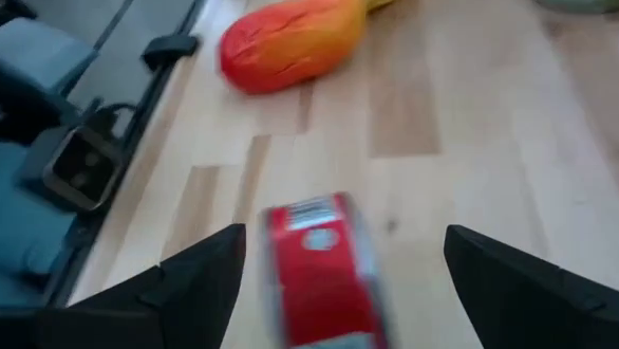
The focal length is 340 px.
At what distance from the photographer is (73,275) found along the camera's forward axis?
0.222m

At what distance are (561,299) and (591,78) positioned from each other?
23.6cm

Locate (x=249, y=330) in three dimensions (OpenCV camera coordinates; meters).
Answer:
(-0.032, 0.083, 0.181)

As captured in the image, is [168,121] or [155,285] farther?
[168,121]

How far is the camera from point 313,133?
0.251 meters

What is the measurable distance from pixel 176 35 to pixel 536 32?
1.063 feet

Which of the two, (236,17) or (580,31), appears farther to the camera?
(236,17)

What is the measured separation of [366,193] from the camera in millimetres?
214

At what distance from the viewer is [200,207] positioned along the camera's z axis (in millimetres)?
233

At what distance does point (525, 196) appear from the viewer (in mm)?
192

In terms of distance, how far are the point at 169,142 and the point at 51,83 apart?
1.154 feet

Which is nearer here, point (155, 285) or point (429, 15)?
point (155, 285)

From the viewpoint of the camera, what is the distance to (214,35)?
1.161 ft

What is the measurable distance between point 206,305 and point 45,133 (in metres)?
0.214

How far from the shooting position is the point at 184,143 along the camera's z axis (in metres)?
0.272

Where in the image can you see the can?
(319, 273)

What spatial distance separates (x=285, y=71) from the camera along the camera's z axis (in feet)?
0.862

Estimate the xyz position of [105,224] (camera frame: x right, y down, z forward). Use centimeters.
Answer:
(-14.3, 3.5, 24.1)
